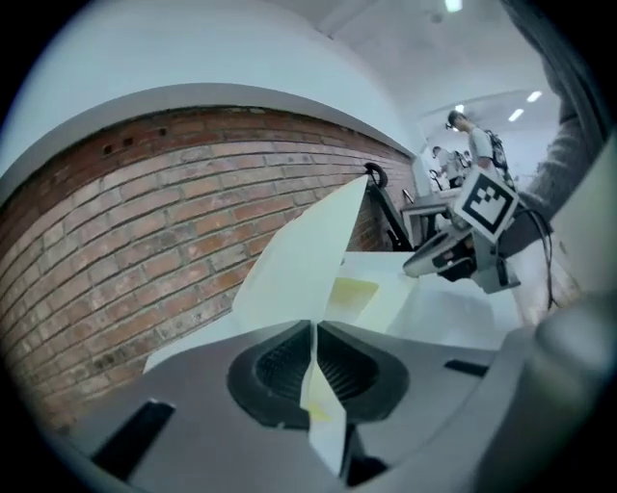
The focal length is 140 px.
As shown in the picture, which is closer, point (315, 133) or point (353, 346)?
point (353, 346)

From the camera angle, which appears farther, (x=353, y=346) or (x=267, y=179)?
(x=267, y=179)

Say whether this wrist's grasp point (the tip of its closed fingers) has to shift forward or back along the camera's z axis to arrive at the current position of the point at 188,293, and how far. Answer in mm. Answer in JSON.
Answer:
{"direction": "forward", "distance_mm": 215}

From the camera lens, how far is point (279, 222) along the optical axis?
0.512m

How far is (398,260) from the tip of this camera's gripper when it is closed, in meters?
0.401

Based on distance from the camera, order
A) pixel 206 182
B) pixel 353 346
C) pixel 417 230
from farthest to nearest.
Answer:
pixel 417 230 > pixel 206 182 > pixel 353 346

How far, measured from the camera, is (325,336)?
0.088 meters

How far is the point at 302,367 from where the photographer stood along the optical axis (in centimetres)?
8.8

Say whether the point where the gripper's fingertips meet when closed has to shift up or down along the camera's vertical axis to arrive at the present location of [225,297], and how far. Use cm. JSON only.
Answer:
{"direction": "down", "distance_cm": 10.0}

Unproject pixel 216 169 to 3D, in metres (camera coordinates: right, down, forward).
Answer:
(-0.294, -0.242, 0.375)

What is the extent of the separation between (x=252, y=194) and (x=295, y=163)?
0.246 m

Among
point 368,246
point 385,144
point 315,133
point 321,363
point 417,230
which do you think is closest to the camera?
point 321,363

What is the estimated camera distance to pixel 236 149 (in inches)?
16.17

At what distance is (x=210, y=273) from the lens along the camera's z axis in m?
0.369

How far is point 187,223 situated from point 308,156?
1.828 ft

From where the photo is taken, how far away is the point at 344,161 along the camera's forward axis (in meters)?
0.770

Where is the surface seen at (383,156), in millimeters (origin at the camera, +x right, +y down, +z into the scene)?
(694, -863, 1156)

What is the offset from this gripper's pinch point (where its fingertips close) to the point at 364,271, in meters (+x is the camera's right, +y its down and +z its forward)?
(0.157, 0.020, 0.307)

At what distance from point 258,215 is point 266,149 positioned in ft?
0.874

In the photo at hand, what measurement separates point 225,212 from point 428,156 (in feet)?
10.090

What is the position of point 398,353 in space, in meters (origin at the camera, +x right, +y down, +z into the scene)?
(0.041, 0.049, 0.051)

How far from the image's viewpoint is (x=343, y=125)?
0.713 m

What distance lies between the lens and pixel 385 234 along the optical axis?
1.051 meters

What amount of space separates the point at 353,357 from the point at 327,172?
0.750 metres

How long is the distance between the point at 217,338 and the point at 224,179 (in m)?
0.459

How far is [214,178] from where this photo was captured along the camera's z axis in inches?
14.71

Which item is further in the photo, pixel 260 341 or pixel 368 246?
pixel 368 246
